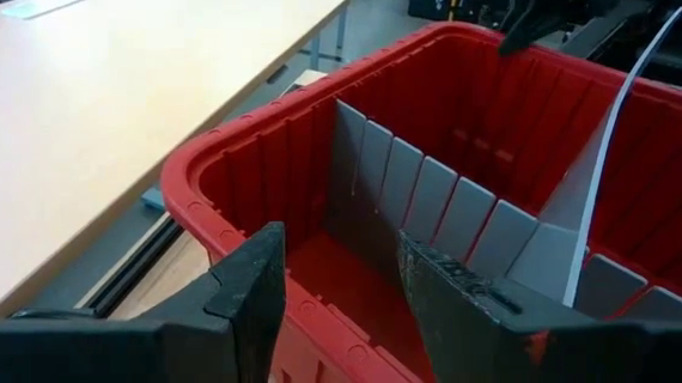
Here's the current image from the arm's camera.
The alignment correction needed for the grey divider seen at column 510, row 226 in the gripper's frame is 14 cm right and 8 cm down.
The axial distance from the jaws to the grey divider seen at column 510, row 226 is 16 cm.
